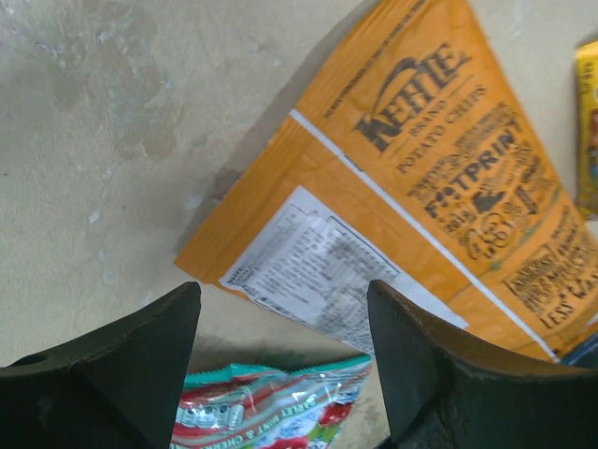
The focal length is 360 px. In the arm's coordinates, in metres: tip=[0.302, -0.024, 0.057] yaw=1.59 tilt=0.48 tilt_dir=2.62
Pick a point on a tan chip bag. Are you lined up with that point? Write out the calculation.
Tan chip bag: at (407, 175)
Going straight down, the gripper lands at: (268, 250)
Gap right in the picture ≈ 0.070 m
Gap up in the picture ≈ 0.034 m
Picture right, in the arm's axes = (cos(yaw), sin(yaw)) = (cos(1.59), sin(1.59)) = (-0.019, 1.000)
Picture up, in the arm's axes = (-sin(yaw), cos(yaw)) = (-1.000, -0.019)
Move = gap right × picture right + gap up × picture up = 0.070 × (-0.019, 1.000) + 0.034 × (-1.000, -0.019) = (-0.035, 0.069) m
New position = tip + move = (0.302, -0.024) + (-0.035, 0.069) = (0.267, 0.045) m
Distance to move = √((-0.035)² + 0.069²) = 0.077 m
Lined up (within 0.02 m)? 0.077 ≥ 0.02, so no
